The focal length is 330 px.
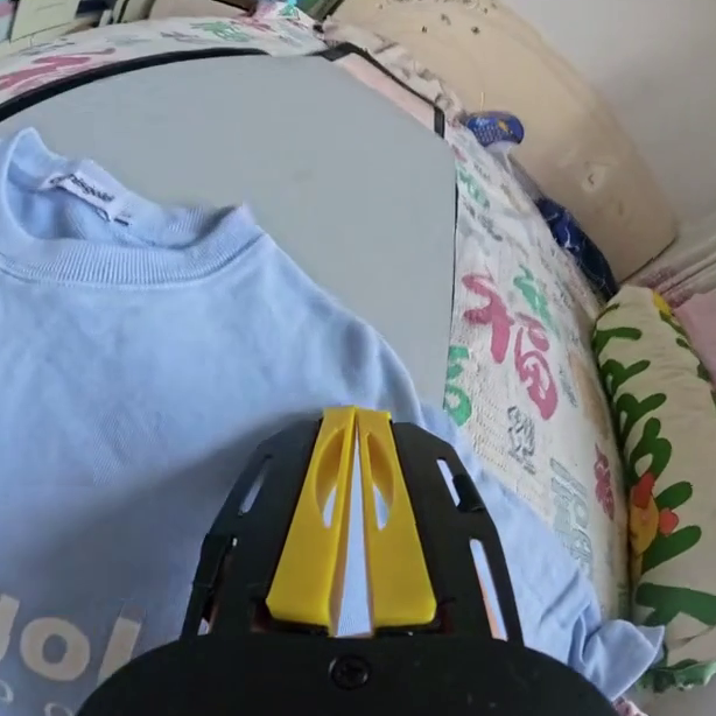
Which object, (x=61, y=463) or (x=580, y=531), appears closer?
(x=61, y=463)

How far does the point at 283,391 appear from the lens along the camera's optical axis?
21.8 cm

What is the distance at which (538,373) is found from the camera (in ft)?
1.703

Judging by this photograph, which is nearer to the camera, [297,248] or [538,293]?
[297,248]

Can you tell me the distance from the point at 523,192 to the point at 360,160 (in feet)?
4.223

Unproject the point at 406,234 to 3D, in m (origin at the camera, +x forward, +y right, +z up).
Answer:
(0.456, 0.067, 0.175)

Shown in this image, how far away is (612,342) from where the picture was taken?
0.862m

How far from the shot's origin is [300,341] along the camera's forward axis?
244mm

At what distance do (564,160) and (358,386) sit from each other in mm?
2185

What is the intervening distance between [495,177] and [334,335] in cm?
126.9

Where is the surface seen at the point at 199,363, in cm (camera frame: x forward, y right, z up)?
(19.5, -9.9, -0.1)

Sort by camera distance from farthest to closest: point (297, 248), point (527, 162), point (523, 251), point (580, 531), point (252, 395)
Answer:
point (527, 162)
point (523, 251)
point (580, 531)
point (297, 248)
point (252, 395)

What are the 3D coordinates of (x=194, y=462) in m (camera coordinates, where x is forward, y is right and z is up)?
(0.166, -0.093, -0.056)

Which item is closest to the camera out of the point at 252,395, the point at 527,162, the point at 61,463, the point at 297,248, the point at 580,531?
the point at 61,463

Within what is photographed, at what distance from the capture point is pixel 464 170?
36.51 inches

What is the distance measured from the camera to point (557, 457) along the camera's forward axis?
1.470 ft

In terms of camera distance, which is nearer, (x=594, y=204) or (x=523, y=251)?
(x=523, y=251)

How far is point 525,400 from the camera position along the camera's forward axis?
0.445m

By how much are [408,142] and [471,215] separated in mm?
243

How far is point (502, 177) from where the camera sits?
126.1 centimetres

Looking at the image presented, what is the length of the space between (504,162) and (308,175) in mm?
1626

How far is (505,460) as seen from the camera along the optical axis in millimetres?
354
